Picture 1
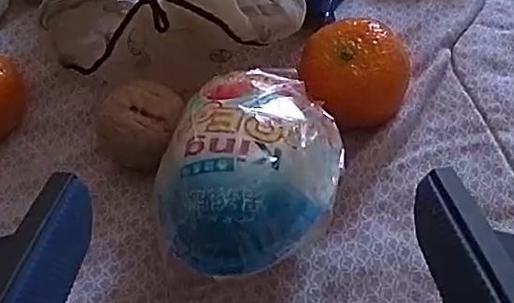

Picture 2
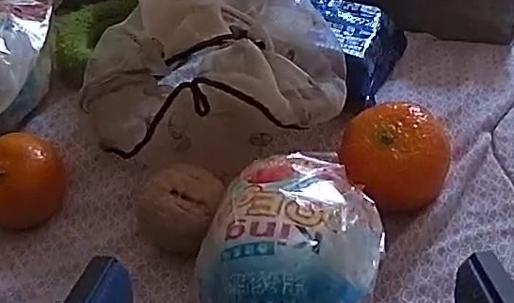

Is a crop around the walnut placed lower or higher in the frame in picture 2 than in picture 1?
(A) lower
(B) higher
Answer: (A)
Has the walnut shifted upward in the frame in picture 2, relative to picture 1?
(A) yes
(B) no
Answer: (B)
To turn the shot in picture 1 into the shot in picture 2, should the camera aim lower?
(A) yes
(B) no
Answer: (B)
